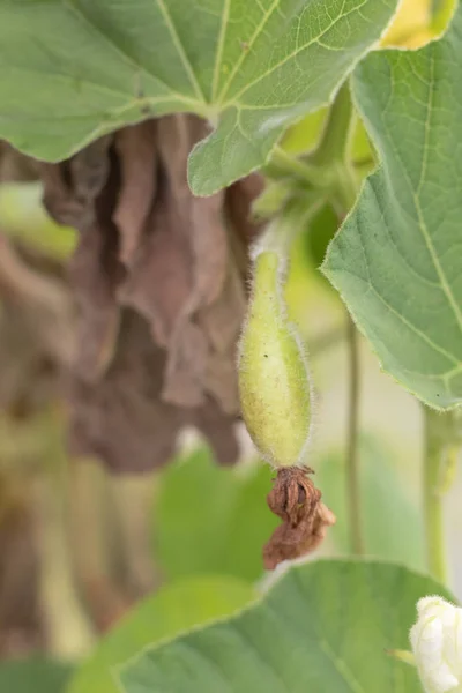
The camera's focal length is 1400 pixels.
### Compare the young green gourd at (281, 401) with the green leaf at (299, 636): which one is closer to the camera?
the young green gourd

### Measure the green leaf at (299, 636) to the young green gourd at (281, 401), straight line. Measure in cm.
about 8.6 cm

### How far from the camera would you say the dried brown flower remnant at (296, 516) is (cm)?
about 31.2 cm

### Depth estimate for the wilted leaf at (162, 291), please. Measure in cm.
about 38.8 cm

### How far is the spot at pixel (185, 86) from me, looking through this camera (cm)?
about 35.0 cm

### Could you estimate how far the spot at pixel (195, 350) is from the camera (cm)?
about 39.0 cm

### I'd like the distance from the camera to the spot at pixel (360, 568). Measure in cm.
about 36.7 cm

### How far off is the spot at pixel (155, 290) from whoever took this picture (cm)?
about 38.8 cm

